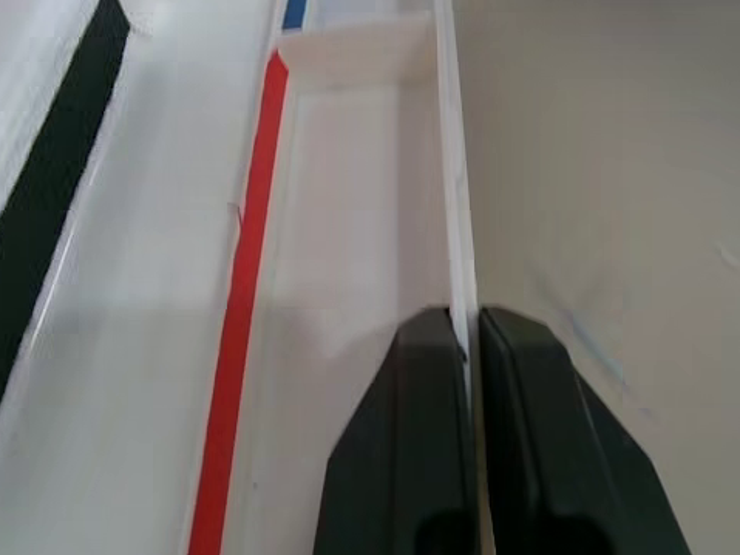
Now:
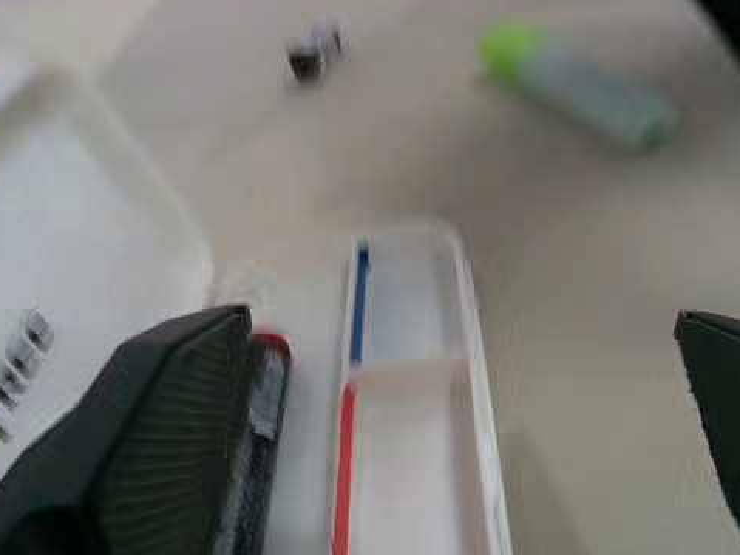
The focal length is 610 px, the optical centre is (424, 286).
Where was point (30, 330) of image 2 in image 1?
out of view
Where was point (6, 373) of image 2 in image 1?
out of view
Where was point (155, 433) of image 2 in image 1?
on the gripper
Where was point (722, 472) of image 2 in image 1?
on the gripper
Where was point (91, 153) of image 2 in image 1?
out of view
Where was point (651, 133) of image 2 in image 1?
out of view
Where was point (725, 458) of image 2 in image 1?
on the gripper
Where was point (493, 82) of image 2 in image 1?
out of view
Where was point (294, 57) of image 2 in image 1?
out of view
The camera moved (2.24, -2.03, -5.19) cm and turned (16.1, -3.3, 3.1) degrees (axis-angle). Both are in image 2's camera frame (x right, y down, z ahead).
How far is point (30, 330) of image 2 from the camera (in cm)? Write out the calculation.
In image 1: out of view, so can't triangulate
Depth by eye ~ 12.5 cm
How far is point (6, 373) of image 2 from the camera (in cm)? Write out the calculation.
In image 1: out of view, so can't triangulate
Depth by eye ~ 11.8 cm
